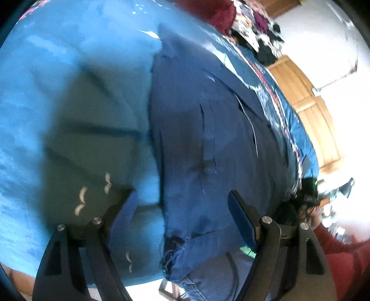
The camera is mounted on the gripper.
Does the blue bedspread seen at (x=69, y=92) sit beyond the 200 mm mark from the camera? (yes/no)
No.
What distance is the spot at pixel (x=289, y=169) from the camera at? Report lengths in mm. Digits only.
498
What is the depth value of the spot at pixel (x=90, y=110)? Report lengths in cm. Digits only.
12.0
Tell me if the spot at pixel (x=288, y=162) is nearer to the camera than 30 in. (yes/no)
Yes.
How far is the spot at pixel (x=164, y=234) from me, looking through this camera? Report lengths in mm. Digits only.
124
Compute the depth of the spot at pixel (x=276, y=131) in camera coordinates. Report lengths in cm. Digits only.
55.6
